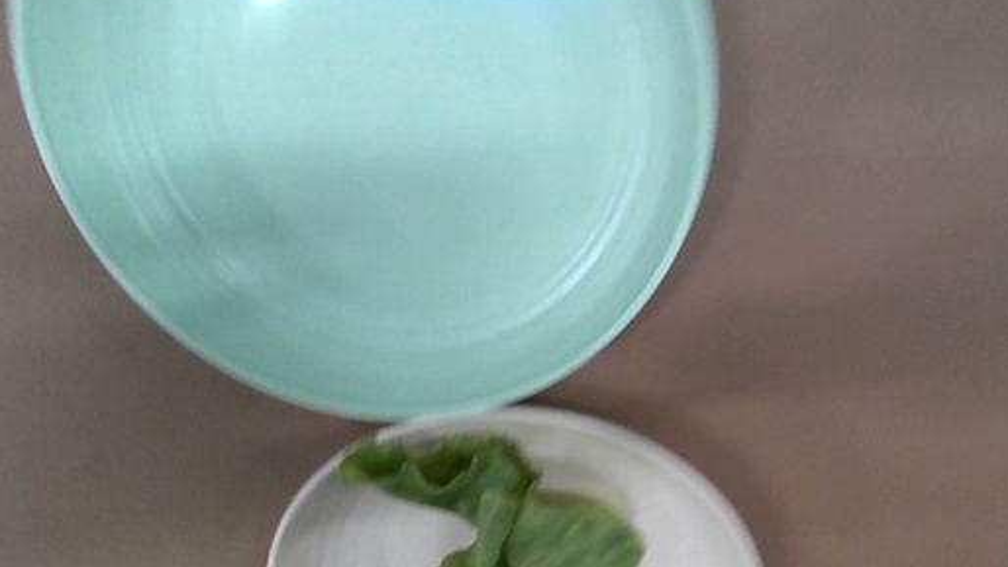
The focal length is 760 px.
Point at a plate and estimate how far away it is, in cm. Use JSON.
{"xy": [377, 132], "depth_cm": 23.7}
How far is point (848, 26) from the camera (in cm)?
22.9
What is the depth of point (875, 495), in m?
0.301
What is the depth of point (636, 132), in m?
0.231
